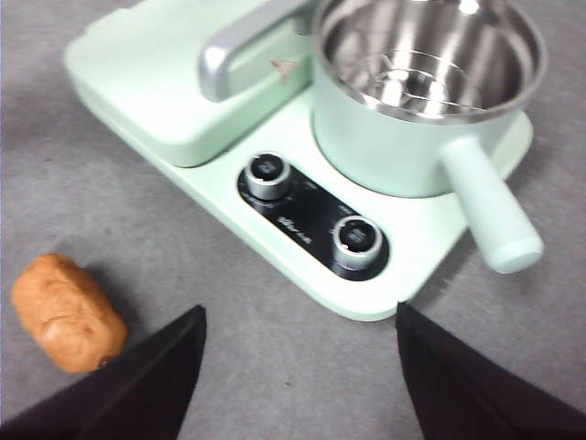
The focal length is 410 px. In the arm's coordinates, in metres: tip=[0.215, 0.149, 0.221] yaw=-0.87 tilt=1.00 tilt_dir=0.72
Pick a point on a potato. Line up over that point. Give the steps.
Potato: pixel (64, 309)
Going straight down, the gripper lands at: (308, 432)
Offset right in the image: about -0.165 m
Offset up in the image: about 0.066 m
Image right, in the arm's axes = (cos(yaw), sin(yaw)) = (cos(-0.87), sin(-0.87)) = (0.645, -0.764)
Image up, in the arm's axes = (-sin(yaw), cos(yaw)) = (0.764, 0.645)
Move = offset right * image right + offset up * image up = -0.165 * (0.645, -0.764) + 0.066 * (0.764, 0.645) = (-0.056, 0.169) m
Target = tip + move = (0.215, 0.149) + (-0.056, 0.169) = (0.159, 0.318) m
Length of the move = sqrt((-0.056)^2 + 0.169^2) = 0.178 m
Lined up before moving (within 0.02 m)? 0.178 >= 0.02, so no
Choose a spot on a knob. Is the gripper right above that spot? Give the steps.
Knob: pixel (357, 236)
Going straight down, the gripper lands at: (308, 432)
Offset right in the image: about 0.036 m
Offset up in the image: about 0.107 m
Image right, in the arm's axes = (cos(yaw), sin(yaw)) = (cos(-0.87), sin(-0.87)) = (0.645, -0.764)
Image up, in the arm's axes = (-sin(yaw), cos(yaw)) = (0.764, 0.645)
Move = offset right * image right + offset up * image up = 0.036 * (0.645, -0.764) + 0.107 * (0.764, 0.645) = (0.105, 0.042) m
Target = tip + move = (0.215, 0.149) + (0.105, 0.042) = (0.320, 0.191) m
Length of the move = sqrt(0.105^2 + 0.042^2) = 0.113 m
Lined up (within 0.02 m)? 0.113 >= 0.02, so no
